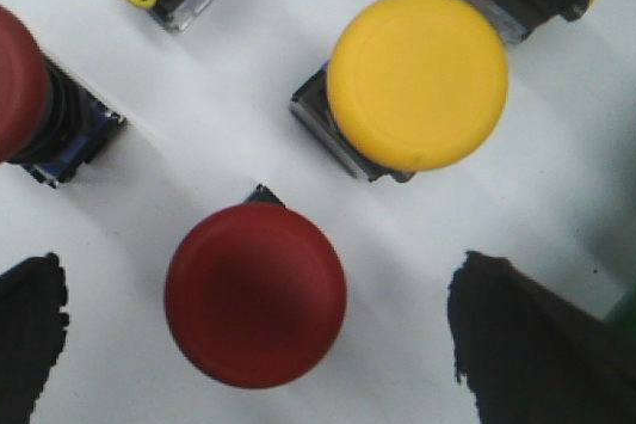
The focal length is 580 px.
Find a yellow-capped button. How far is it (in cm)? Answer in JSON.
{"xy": [418, 78], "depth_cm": 12.4}
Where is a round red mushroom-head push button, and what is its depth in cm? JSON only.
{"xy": [254, 292], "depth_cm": 12.1}
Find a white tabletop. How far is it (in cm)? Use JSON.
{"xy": [272, 44], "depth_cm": 19.9}
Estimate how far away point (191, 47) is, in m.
0.199
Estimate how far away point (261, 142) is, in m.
0.198
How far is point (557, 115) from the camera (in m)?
0.201
